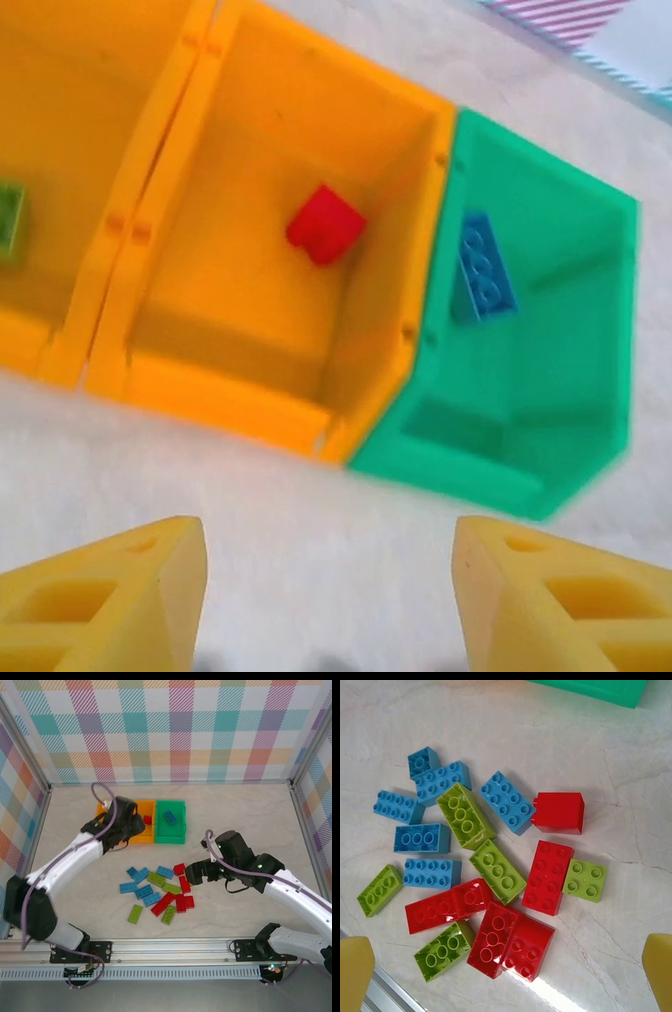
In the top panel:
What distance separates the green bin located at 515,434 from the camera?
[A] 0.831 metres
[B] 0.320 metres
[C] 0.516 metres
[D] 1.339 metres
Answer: B
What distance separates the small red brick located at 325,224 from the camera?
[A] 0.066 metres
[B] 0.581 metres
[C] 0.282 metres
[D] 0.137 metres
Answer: C
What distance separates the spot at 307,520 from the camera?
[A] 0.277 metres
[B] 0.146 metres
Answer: A
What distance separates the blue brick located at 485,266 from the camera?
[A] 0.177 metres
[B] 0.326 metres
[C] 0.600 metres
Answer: B
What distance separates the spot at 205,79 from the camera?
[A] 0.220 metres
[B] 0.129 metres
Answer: A
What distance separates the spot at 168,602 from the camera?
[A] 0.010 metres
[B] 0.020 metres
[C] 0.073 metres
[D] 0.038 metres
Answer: C
